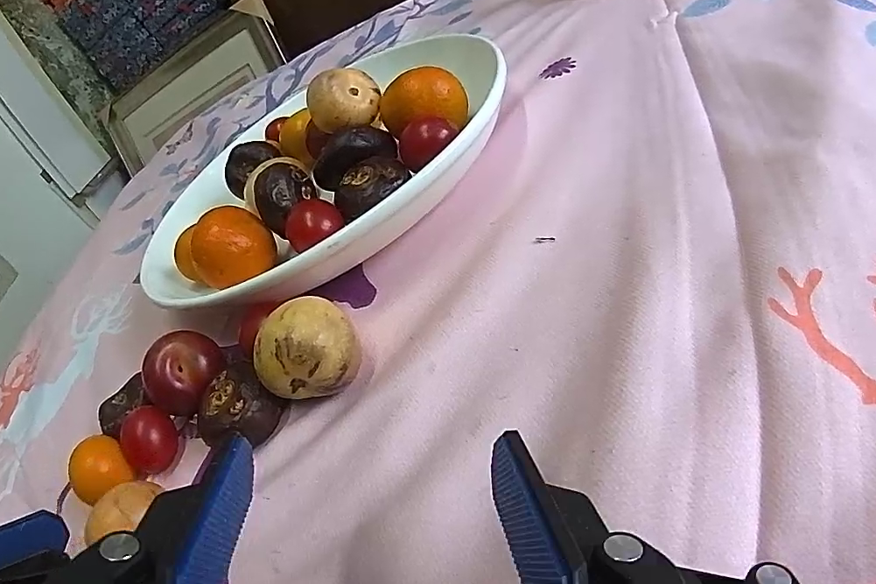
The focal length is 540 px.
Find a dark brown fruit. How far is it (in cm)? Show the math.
Position in the image: (368, 182)
Endpoints: (337, 206), (398, 161)
Apparent span = sqrt((398 - 337)**2 + (206 - 161)**2) = 76 px
Actual span ~ 3.7 cm
Depth = focal length * actual span / apparent span = 540 * 3.7 / 76 = 26.3 cm
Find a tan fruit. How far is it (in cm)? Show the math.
Position in the image: (305, 344)
Endpoints: (254, 347), (360, 347)
Apparent span = 360 - 254 = 106 px
Actual span ~ 4.0 cm
Depth = focal length * actual span / apparent span = 540 * 4.0 / 106 = 20.4 cm
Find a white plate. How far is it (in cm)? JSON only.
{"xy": [466, 55], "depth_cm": 30.8}
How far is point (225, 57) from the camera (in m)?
1.228
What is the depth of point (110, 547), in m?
0.075
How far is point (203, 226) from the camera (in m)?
0.264
